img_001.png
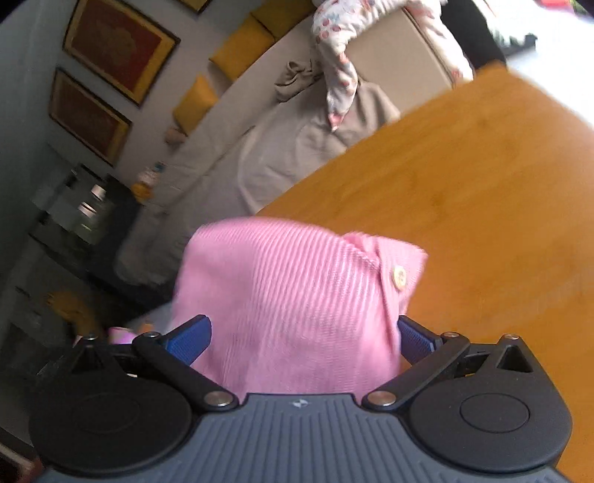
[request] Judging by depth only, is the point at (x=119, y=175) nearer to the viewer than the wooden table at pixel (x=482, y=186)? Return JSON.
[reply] {"answer": false}
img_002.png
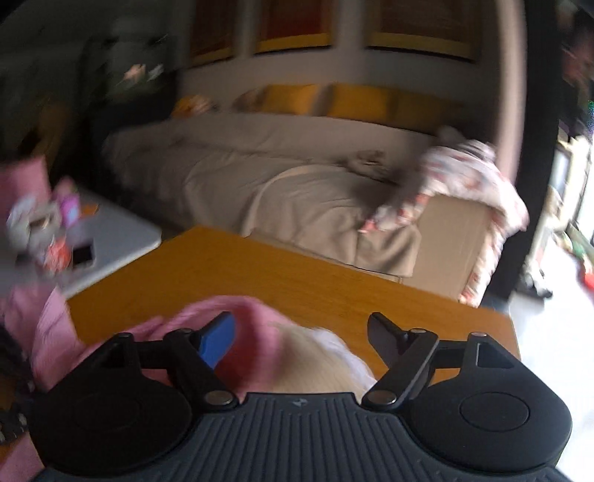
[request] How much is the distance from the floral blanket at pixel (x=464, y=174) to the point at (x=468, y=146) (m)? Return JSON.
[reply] {"answer_m": 0.28}
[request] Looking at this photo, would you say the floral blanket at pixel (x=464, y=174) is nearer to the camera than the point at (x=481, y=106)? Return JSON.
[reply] {"answer": true}
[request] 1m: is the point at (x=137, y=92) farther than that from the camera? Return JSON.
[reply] {"answer": true}
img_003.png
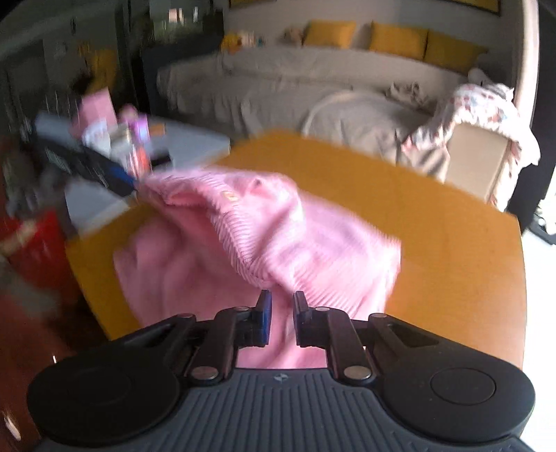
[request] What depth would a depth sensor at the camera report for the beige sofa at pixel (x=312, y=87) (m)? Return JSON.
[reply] {"answer_m": 1.37}
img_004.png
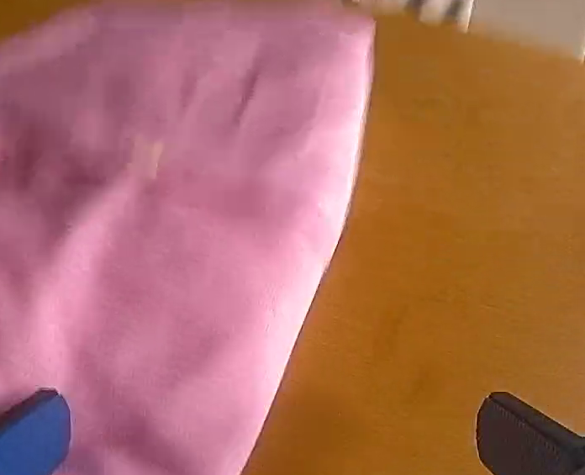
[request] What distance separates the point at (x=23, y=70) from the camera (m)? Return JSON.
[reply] {"answer_m": 0.27}
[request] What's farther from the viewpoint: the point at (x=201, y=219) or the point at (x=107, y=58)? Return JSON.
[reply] {"answer": "point at (x=107, y=58)"}
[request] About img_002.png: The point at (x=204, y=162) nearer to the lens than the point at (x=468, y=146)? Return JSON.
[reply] {"answer": false}
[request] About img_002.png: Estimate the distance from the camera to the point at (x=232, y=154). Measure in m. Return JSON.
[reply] {"answer_m": 1.64}
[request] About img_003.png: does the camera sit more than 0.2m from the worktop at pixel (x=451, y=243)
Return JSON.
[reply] {"answer": true}
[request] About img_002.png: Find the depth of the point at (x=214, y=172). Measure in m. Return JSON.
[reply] {"answer_m": 1.33}
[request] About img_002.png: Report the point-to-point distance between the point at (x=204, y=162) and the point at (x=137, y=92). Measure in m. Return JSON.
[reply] {"answer_m": 1.64}
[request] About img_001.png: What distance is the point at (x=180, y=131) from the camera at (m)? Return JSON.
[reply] {"answer_m": 1.79}
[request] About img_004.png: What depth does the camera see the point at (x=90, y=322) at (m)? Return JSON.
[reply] {"answer_m": 0.16}
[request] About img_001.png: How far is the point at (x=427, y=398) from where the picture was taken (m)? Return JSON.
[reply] {"answer_m": 0.05}
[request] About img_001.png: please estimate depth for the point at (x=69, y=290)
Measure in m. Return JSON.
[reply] {"answer_m": 1.76}
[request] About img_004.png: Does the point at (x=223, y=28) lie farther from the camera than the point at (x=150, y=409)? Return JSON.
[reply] {"answer": true}
